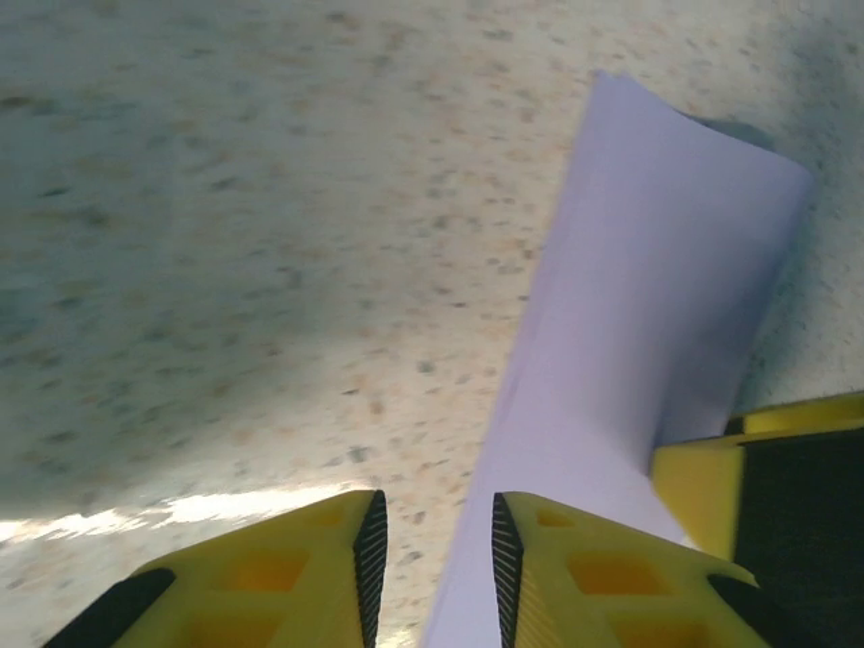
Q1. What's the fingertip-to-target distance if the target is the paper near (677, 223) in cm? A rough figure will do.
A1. Approx. 13 cm

